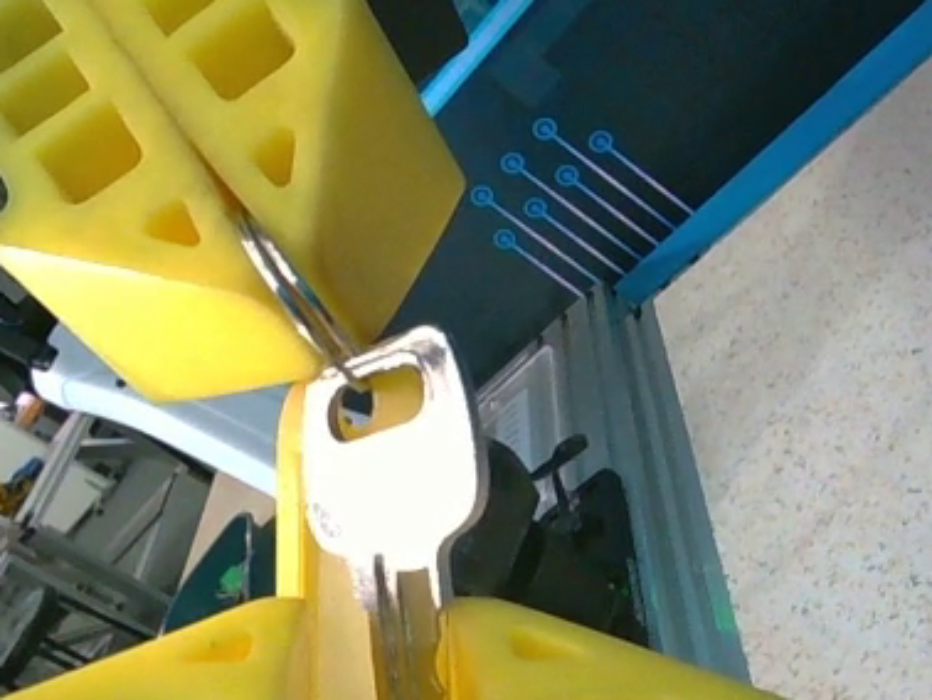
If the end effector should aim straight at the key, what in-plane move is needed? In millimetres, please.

Right by 2 millimeters and up by 13 millimeters.

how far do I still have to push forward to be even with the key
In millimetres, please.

8 millimeters.

